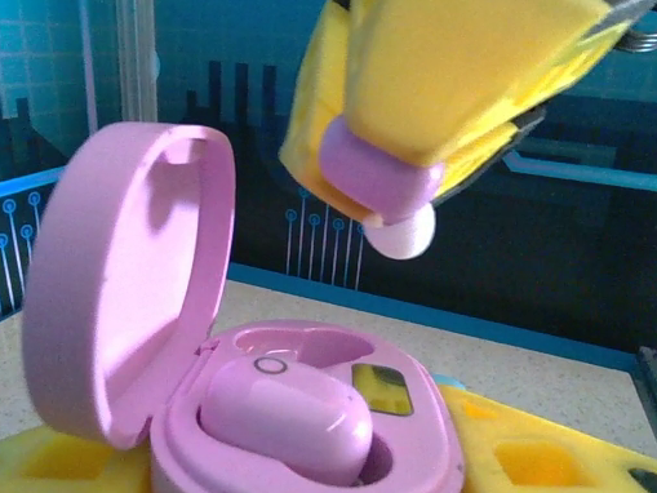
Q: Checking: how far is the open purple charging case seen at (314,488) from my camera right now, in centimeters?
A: 5.2 cm
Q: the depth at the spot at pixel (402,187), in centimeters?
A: 7.8 cm
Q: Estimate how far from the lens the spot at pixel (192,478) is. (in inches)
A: 2.1 in
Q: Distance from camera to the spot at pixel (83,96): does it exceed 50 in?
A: no
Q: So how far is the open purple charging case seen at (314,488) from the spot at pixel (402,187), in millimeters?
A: 44 mm
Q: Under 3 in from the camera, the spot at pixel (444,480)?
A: yes
